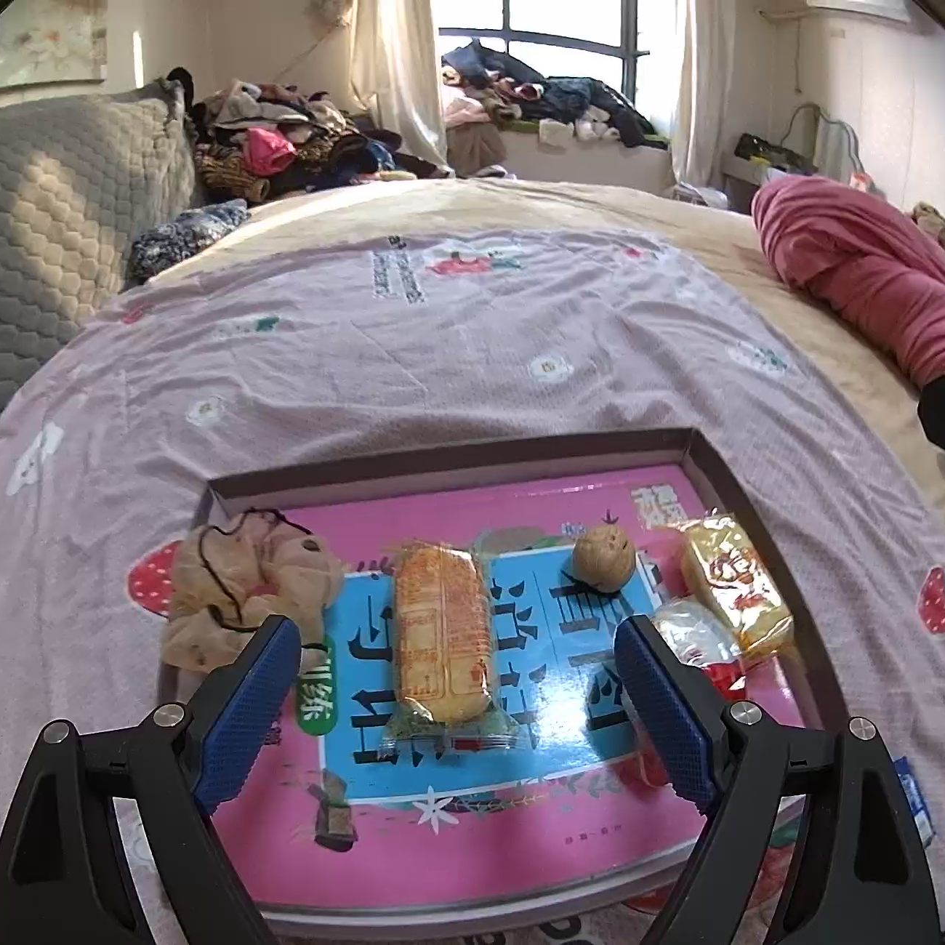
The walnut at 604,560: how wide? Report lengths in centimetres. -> Around 3.3 centimetres across.
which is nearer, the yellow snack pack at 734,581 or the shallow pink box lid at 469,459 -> The yellow snack pack, I think.
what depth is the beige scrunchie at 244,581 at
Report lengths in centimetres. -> Around 16.3 centimetres.
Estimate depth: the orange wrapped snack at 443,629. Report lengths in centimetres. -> Estimated at 17.8 centimetres.
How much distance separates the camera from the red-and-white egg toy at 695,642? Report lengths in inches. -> Maybe 5.8 inches.
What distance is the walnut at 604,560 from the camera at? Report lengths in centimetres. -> I'd say 20.1 centimetres.
